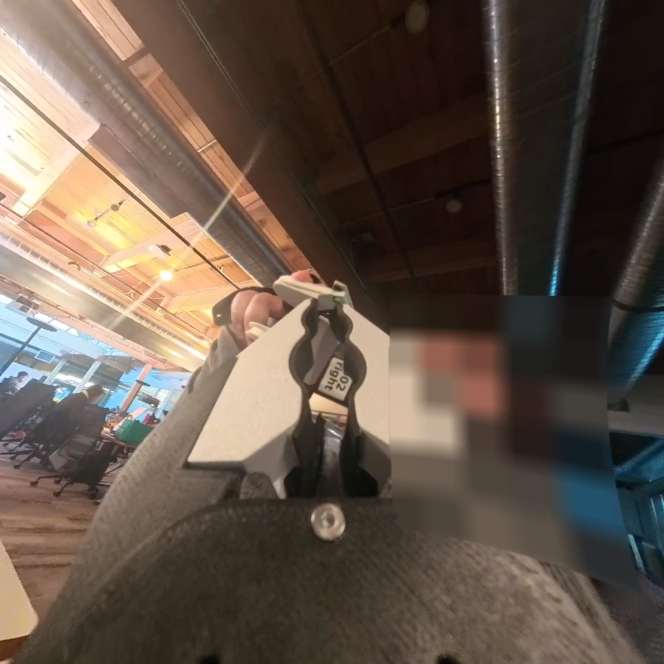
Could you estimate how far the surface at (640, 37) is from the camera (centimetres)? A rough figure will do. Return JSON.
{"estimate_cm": 152}

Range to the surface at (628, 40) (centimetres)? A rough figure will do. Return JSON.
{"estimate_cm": 154}

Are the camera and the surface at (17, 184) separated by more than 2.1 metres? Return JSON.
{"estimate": true}

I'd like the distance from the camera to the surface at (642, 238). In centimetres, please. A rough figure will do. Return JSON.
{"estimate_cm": 187}

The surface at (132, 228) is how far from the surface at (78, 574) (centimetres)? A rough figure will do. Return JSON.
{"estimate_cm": 536}

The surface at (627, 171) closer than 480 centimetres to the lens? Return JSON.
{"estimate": true}

